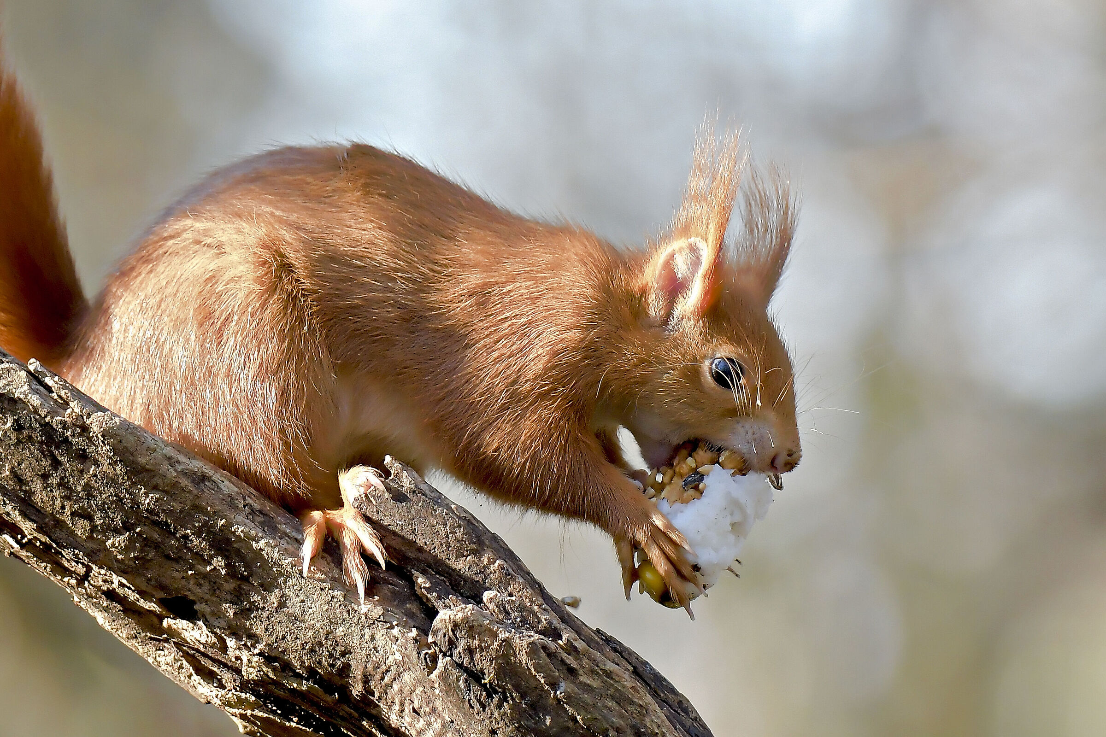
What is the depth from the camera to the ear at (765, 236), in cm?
297.2
